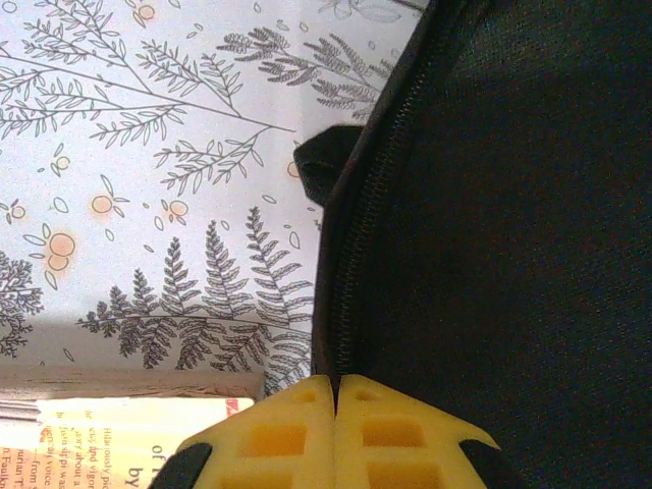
What is the distance between the camera and pixel (587,165) (centimeters)? Answer: 13.0 centimeters
Pixel (442,447) further away than pixel (130,137)? Answer: no
Report the depth value at pixel (488,316). In centimeters, please. Answer: 13.4 centimeters
Checking: how far is pixel (376,437) from my camera right now (centimeters)? Answer: 7.1 centimeters
Is pixel (99,333) farther from the camera than pixel (545,58), or is it the other way around? Answer: pixel (99,333)
